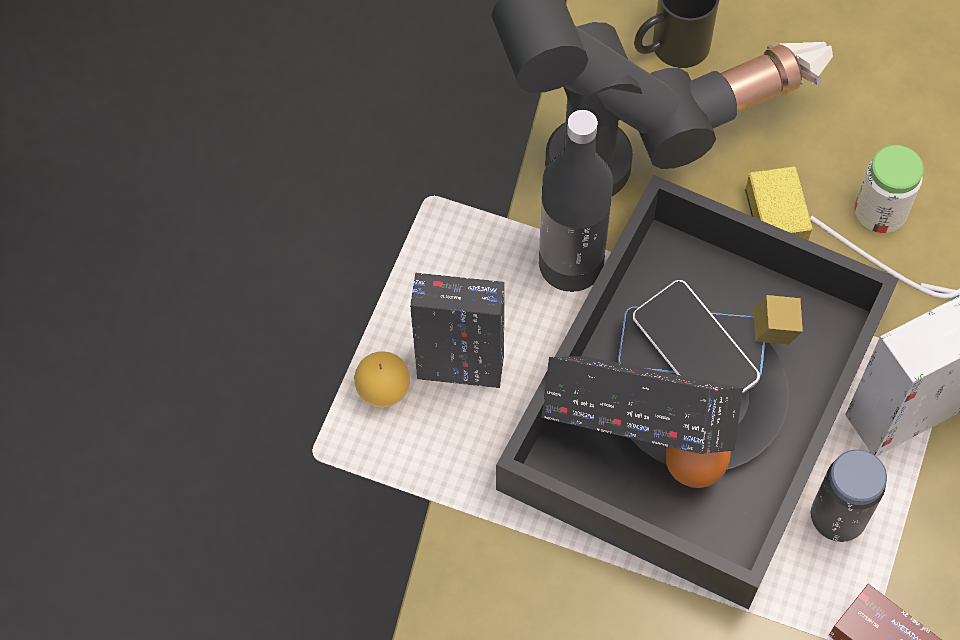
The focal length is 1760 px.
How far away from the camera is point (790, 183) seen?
2057mm

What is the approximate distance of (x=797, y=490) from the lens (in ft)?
6.065

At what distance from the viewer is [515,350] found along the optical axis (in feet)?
6.583

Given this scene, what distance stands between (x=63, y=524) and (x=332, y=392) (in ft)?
1.540

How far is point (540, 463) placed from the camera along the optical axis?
6.371ft

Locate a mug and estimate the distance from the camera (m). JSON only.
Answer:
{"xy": [680, 33], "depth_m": 2.116}

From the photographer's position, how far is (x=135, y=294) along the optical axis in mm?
2934

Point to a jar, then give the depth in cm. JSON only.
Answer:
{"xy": [889, 188], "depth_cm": 198.4}

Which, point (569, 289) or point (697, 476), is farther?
point (569, 289)

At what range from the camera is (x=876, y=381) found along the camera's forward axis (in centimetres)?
184.6

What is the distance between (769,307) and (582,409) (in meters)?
0.238

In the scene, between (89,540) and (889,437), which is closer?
(889,437)

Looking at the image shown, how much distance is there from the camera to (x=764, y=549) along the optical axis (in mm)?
1820

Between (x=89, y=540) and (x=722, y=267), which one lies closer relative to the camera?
(x=722, y=267)

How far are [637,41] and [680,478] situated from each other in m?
0.564

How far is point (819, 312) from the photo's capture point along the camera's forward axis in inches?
79.59

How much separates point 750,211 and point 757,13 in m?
0.288

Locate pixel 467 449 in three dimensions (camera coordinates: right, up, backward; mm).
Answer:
(-14, -144, -1953)

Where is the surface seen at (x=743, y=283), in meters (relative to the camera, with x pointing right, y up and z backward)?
(0.305, 0.042, -2.039)
